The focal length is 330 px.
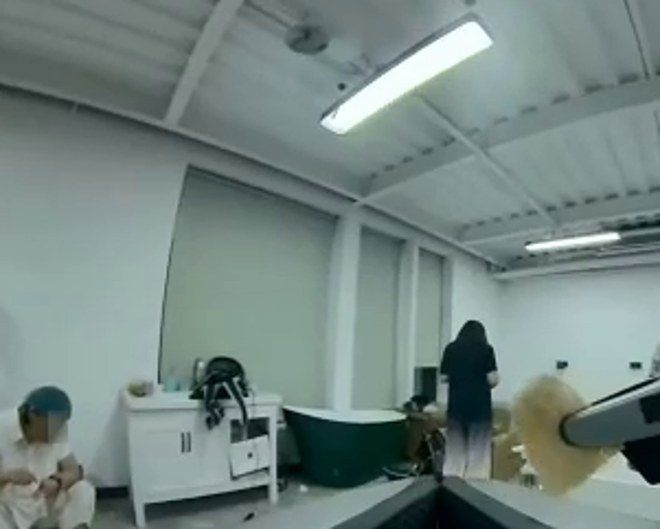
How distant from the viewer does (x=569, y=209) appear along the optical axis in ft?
10.124

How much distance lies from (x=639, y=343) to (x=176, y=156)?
219.07 inches

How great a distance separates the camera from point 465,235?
4172 millimetres

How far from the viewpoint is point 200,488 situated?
1900mm

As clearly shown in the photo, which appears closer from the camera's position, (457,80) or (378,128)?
(457,80)

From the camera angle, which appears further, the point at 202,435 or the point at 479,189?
the point at 479,189

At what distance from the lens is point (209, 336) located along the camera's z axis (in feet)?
8.930

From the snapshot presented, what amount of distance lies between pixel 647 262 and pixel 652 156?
6.326 feet

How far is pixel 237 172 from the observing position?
300.4 centimetres

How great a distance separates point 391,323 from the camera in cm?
383.1

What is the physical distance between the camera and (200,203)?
286.8cm

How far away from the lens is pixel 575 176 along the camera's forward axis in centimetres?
256.5

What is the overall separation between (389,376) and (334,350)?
90.0 centimetres

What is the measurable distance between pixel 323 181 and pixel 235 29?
1.572 meters

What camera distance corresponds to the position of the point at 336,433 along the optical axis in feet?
7.688

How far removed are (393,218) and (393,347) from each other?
157.4 centimetres

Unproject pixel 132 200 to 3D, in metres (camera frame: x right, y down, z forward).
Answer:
(-1.495, -0.494, 2.472)

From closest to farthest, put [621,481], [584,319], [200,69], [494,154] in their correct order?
[621,481] → [200,69] → [494,154] → [584,319]

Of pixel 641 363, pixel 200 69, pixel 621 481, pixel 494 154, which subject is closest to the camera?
pixel 621 481

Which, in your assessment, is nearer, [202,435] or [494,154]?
[202,435]

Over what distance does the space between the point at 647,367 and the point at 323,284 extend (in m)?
4.286

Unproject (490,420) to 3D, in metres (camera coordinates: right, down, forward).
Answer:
(1.136, 1.153, 2.037)

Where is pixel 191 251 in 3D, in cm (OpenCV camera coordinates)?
(-113.3, -12.0, 276.8)
